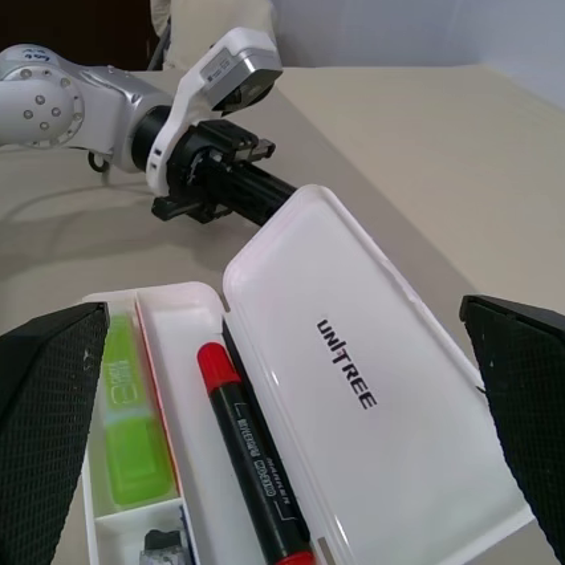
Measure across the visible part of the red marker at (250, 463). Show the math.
Physical span ≈ 2.0 cm
Endpoints: (235, 469), (276, 454)
Apparent span = √((276 − 235)² + (469 − 454)²) = 44 px
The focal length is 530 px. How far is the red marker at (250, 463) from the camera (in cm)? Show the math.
Distance = focal length × physical span / apparent span = 530 × 2.0 / 44 = 24.1 cm
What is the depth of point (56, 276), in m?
0.35
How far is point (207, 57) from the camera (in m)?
0.32
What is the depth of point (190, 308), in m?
0.33
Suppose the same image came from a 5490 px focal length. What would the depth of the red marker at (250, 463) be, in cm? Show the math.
Distance = focal length × physical span / apparent span = 5490 × 2.0 / 44 = 249.5 cm
